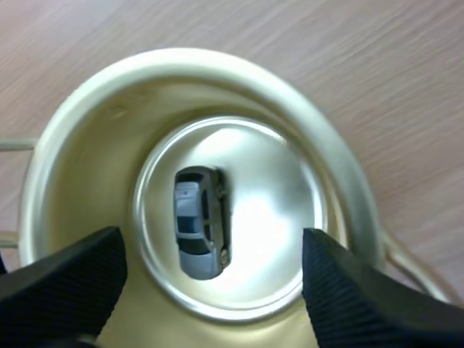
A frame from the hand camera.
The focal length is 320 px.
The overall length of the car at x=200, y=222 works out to 2.5 inches.
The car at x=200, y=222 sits 6.7 inches from the camera.
